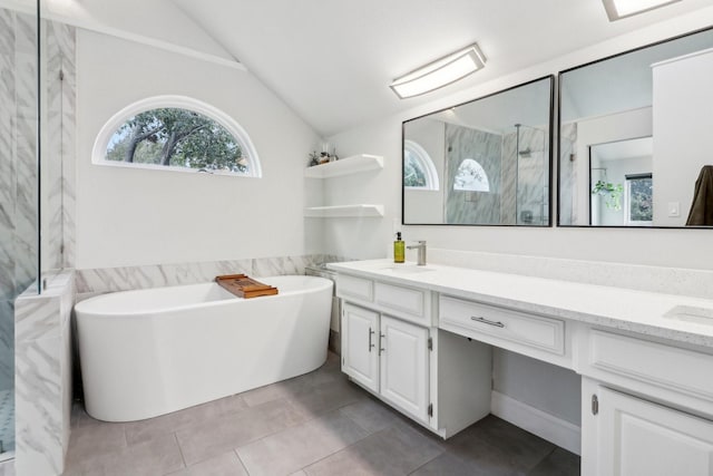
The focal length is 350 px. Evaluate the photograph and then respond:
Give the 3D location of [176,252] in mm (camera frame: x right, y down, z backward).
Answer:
(-1508, 121, -2949)

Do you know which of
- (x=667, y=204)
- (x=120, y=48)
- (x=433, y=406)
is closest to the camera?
(x=667, y=204)

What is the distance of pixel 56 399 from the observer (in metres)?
1.71

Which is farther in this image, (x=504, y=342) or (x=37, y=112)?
(x=37, y=112)

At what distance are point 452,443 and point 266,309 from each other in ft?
4.81

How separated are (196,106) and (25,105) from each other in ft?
3.88

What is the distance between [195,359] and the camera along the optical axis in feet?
7.52

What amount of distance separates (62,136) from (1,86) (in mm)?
413

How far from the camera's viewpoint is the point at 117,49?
2674mm

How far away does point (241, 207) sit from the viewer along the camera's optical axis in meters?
3.27

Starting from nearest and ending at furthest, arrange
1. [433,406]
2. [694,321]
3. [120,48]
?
1. [694,321]
2. [433,406]
3. [120,48]

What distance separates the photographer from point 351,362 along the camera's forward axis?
2389 mm

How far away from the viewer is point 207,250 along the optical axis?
3.10 meters

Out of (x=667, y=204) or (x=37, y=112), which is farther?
(x=37, y=112)

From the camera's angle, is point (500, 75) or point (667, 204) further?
point (500, 75)

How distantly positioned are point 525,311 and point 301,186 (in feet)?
8.99

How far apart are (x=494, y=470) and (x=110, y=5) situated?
12.8ft

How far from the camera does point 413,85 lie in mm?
2387

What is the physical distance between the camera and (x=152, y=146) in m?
2.92

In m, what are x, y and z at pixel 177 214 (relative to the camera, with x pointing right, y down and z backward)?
(-1.50, -0.20, -2.95)

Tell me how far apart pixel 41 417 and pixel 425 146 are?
8.82 ft

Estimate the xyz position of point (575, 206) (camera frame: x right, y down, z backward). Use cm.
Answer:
(109, -15, -175)

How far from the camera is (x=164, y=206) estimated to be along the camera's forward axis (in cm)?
289
